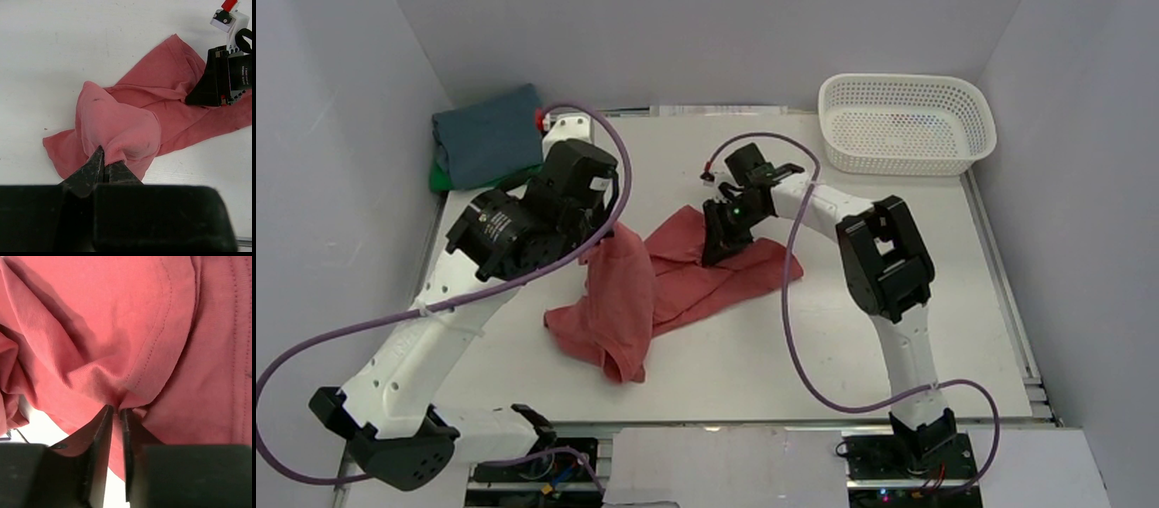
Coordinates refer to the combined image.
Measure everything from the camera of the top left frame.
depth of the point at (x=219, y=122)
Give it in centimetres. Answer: 45.5 cm
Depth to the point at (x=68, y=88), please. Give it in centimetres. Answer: 44.4 cm
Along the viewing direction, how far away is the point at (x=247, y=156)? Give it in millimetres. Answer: 472 mm
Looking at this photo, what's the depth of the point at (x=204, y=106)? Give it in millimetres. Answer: 404 mm
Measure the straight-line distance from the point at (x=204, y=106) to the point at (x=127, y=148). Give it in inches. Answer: 12.2 in
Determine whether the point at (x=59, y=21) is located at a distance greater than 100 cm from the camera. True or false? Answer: False
